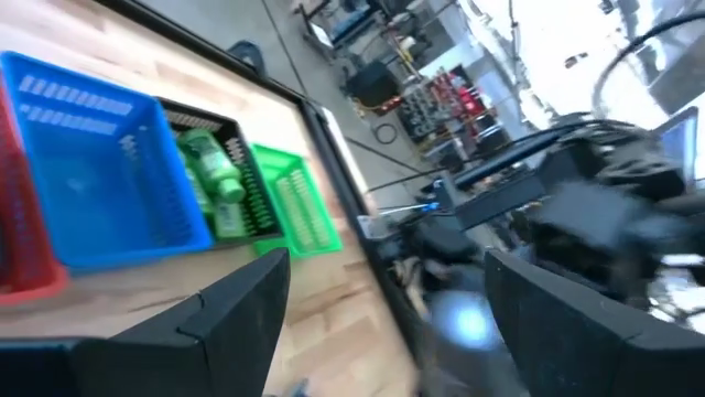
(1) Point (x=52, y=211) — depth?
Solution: approximately 26.5 cm
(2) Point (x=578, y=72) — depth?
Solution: approximately 293.0 cm
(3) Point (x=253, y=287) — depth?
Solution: approximately 7.7 cm
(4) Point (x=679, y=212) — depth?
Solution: approximately 21.4 cm
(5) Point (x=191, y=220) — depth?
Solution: approximately 30.4 cm
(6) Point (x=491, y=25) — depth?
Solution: approximately 320.6 cm
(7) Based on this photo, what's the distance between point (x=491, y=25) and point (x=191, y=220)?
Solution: approximately 358.8 cm
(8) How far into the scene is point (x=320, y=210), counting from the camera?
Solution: approximately 50.0 cm
